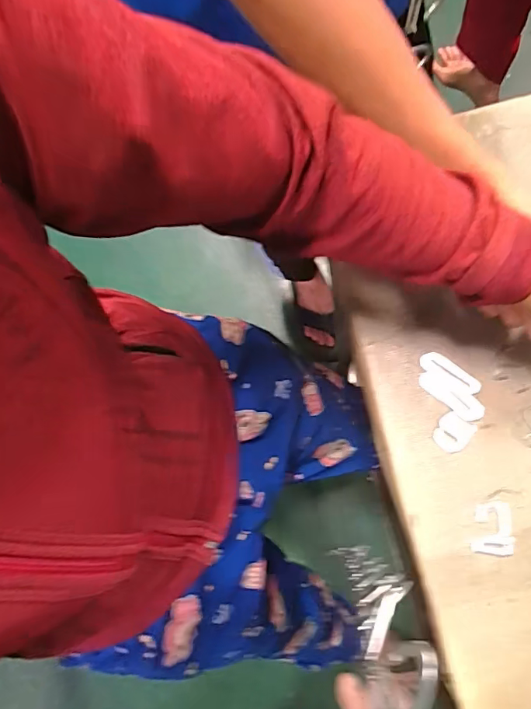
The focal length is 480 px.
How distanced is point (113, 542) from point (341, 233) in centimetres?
22.8

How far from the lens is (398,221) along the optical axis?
30.2 cm

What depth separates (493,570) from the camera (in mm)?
356

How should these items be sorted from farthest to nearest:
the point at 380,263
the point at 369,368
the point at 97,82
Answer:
the point at 369,368 > the point at 380,263 > the point at 97,82

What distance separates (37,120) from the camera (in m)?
0.189

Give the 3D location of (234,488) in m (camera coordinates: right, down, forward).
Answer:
(-0.023, 0.133, 0.463)

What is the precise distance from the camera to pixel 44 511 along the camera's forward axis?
0.802ft

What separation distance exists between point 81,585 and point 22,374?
115 millimetres

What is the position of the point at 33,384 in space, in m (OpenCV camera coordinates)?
(-0.093, 0.016, 0.225)

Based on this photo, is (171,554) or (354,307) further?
(354,307)

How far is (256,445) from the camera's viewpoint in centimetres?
52.1

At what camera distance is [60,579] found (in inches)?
9.79

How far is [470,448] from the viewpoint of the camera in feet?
1.263

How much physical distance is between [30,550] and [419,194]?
282 millimetres

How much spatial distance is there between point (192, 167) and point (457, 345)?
0.278m

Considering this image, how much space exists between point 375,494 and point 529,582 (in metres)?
0.794

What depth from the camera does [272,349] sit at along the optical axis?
53.6cm

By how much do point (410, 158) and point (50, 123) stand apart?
0.662 ft

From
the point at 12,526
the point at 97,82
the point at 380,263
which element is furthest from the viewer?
the point at 380,263

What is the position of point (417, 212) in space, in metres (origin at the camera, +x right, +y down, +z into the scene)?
(0.098, -0.085, 0.296)

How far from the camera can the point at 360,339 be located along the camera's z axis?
43.3 centimetres

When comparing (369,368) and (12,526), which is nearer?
(12,526)
